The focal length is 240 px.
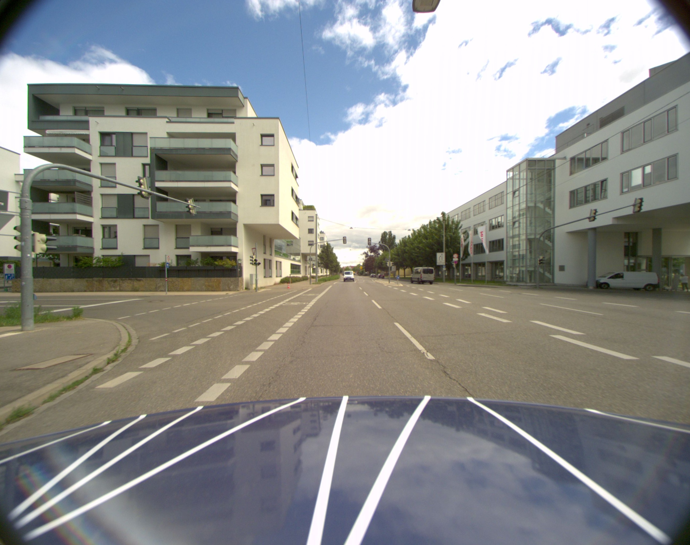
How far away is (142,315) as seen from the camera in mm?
10536

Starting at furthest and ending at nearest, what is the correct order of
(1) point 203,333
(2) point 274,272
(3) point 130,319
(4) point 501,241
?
1. (4) point 501,241
2. (2) point 274,272
3. (3) point 130,319
4. (1) point 203,333

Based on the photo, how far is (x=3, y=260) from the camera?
101 ft

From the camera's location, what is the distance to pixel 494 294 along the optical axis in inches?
596

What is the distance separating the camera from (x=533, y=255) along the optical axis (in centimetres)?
2877

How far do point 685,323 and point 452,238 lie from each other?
35.3 metres

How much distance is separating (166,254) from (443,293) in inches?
958

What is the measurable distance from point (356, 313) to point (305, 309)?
8.73 feet

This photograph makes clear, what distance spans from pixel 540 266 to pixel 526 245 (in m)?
7.14

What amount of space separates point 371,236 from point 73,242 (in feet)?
97.8

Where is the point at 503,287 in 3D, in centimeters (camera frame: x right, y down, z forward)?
(1453, 110, 2235)

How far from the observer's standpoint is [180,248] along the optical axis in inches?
899

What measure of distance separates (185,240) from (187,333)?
63.7 feet

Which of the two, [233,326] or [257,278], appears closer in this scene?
[233,326]

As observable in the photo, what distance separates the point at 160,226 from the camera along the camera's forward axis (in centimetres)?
2262

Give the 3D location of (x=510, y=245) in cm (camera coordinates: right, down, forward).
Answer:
(2058, -372, 3029)

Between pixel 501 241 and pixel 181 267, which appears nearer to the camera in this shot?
pixel 181 267

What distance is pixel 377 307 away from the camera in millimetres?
10087

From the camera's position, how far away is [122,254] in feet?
73.7

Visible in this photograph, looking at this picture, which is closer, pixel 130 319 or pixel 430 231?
pixel 130 319

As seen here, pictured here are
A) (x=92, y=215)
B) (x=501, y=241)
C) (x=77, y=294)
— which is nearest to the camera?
(x=77, y=294)

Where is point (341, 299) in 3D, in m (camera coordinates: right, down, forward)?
(-0.29, 1.51, 15.12)

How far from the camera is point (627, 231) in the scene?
28.5 metres
